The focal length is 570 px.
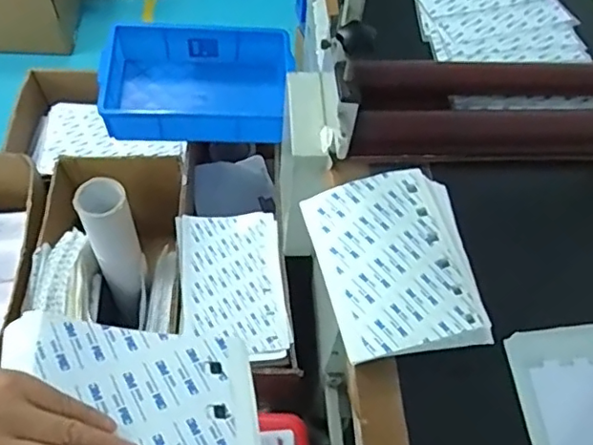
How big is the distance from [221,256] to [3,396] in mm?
677

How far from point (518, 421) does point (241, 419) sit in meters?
0.36

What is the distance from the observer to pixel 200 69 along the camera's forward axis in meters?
1.18

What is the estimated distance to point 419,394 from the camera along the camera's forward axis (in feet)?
2.17

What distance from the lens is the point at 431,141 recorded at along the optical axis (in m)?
0.82

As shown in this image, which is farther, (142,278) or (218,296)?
(142,278)

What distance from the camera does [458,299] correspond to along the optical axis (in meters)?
0.67

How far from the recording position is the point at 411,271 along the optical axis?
2.239ft

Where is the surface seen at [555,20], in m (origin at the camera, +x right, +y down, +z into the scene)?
(0.436, -0.341, 0.969)

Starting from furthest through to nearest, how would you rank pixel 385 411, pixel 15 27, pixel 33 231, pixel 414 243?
pixel 15 27 > pixel 33 231 > pixel 414 243 > pixel 385 411

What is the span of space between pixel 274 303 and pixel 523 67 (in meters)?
0.54

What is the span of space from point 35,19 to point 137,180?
2.456ft

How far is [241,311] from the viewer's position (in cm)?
96.6

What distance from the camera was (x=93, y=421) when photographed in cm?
37.0

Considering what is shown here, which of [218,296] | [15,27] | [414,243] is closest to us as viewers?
[414,243]

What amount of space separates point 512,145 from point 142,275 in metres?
0.73

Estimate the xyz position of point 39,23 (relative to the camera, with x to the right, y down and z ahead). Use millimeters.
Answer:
(-742, -575, 1658)

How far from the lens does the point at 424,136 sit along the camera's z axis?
0.82m

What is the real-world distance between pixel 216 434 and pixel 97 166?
35.22 inches

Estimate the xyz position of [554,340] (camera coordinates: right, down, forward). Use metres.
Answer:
(0.306, 0.140, 0.681)

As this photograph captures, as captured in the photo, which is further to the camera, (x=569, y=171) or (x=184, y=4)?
(x=184, y=4)

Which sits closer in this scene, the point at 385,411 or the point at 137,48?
the point at 385,411

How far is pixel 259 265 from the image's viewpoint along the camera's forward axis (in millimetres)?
1011
